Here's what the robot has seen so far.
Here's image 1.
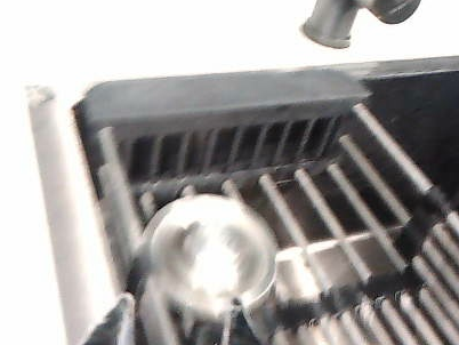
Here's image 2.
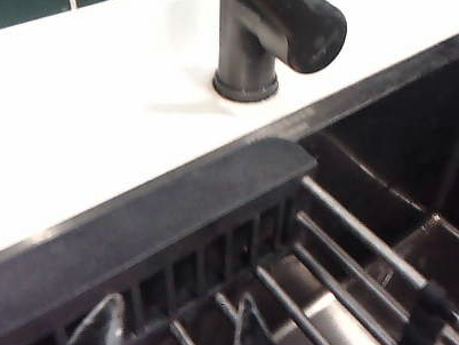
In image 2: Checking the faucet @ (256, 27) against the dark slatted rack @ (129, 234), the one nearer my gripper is the dark slatted rack.
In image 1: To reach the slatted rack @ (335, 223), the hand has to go right.
